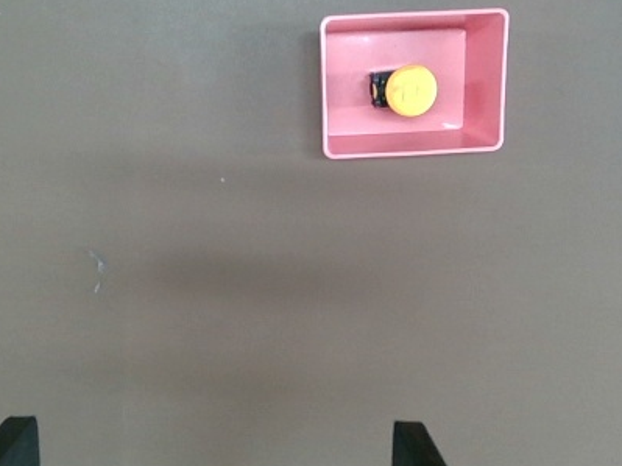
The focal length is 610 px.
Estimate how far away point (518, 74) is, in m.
0.536
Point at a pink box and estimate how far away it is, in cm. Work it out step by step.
Pixel: (455, 42)
Edges: (321, 87), (504, 80)
Size in the image = √((504 − 321)² + (87 − 80)²) = 183 px
True size ≈ 15.2 cm
Distance = focal length × true size ÷ size in the image = 610 × 15.2 ÷ 183 = 50.7 cm
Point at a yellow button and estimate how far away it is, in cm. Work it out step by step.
Pixel: (410, 89)
Edges: (385, 91), (435, 91)
Size in the image = 435 − 385 = 50 px
True size ≈ 3.8 cm
Distance = focal length × true size ÷ size in the image = 610 × 3.8 ÷ 50 = 46.4 cm
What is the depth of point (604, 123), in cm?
54.9
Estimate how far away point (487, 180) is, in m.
0.560
